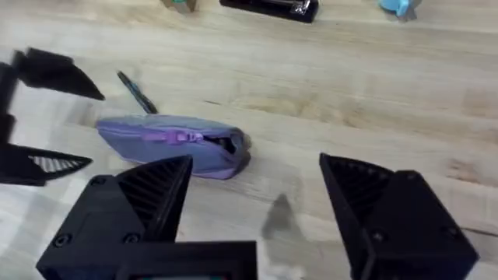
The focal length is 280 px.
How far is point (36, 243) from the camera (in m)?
0.478
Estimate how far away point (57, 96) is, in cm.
57.0
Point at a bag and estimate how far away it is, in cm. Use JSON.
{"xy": [149, 138], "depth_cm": 37.7}
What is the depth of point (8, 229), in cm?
50.1
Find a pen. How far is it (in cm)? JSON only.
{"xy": [144, 102], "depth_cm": 50.6}
